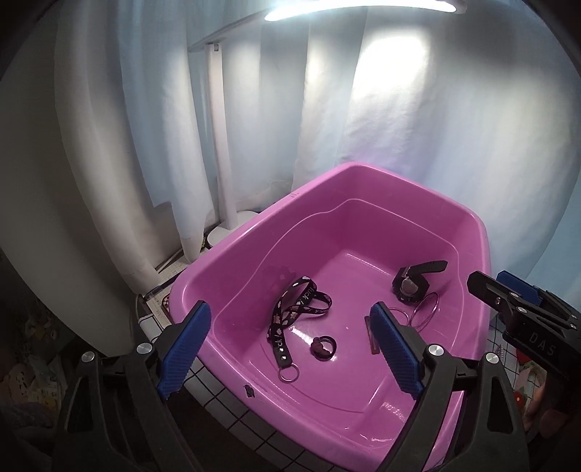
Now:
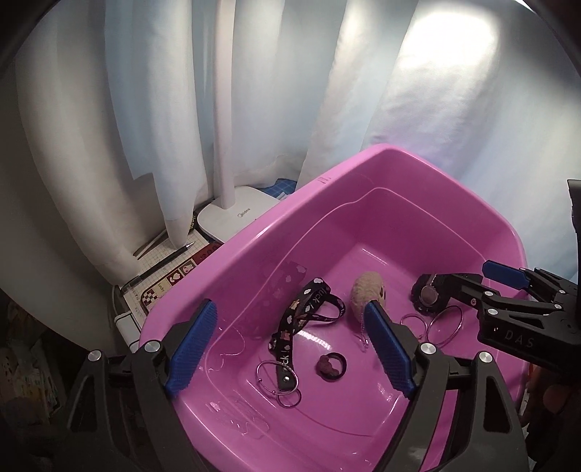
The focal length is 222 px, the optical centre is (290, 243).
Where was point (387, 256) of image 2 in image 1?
[369, 257]
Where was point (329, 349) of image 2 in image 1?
[321, 334]
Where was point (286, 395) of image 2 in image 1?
[286, 371]
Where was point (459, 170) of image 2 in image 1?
[421, 173]
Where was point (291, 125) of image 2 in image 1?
[280, 156]
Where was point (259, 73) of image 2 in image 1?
[247, 117]
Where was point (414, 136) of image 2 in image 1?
[373, 152]
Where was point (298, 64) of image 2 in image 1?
[279, 104]
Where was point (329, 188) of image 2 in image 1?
[299, 201]
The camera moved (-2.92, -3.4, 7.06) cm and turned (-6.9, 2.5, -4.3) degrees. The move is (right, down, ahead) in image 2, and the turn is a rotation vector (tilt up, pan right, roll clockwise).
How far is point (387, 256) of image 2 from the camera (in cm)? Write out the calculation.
Match in image 1: (369, 257)
Lens distortion: too large to triangulate
Estimated depth ≈ 35.4 cm
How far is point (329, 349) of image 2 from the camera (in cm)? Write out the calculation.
Match in image 1: (321, 334)
Lens distortion: too large to triangulate
Estimated depth ≈ 26.3 cm
